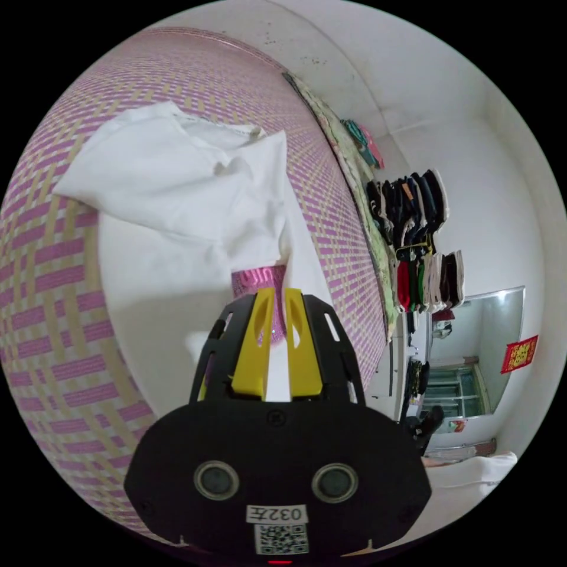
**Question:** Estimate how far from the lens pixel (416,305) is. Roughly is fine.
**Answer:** 76 cm

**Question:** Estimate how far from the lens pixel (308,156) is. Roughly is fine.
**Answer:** 47 cm

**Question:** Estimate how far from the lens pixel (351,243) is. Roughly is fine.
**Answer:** 58 cm

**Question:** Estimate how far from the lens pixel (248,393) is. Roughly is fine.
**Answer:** 6 cm

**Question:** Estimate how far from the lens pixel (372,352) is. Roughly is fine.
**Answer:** 58 cm

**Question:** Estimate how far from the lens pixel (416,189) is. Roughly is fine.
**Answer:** 69 cm

